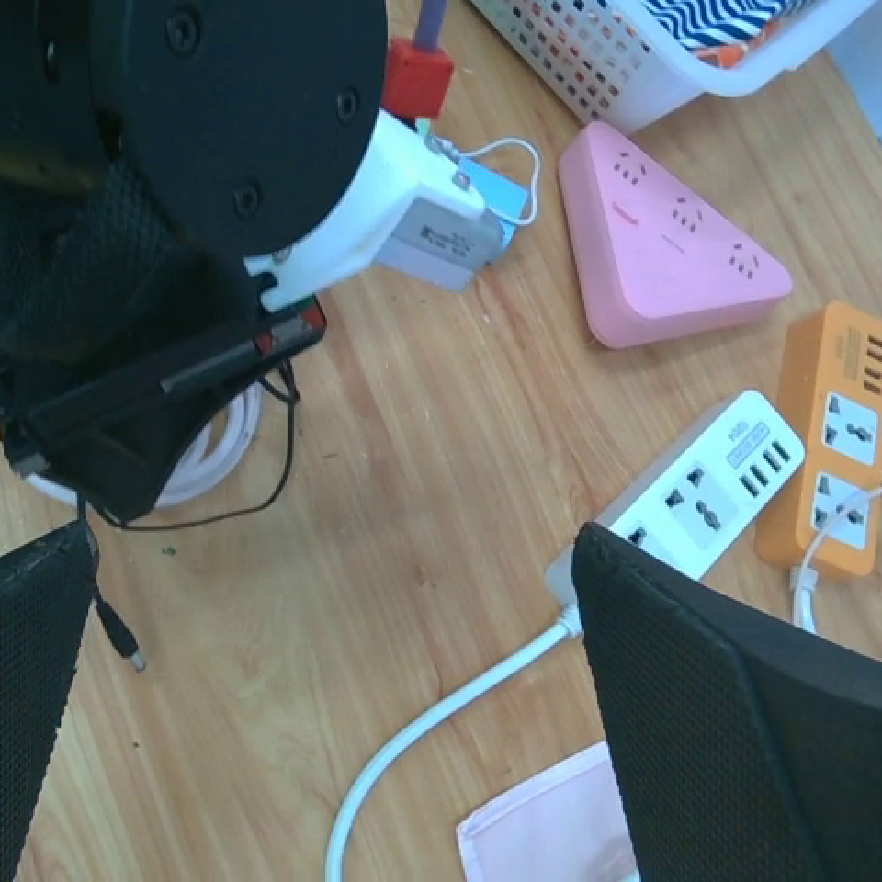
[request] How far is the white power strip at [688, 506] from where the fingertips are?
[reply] 29.6 centimeters
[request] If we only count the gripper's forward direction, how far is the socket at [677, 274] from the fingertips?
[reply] 25.4 centimeters
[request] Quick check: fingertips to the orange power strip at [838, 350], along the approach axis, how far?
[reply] 24.7 centimeters
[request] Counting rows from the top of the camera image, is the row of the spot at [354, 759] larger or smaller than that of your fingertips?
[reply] larger
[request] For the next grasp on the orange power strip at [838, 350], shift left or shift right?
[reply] right
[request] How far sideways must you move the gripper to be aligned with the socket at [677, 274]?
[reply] 17.1 centimeters right
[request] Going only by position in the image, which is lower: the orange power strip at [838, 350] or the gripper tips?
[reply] the gripper tips
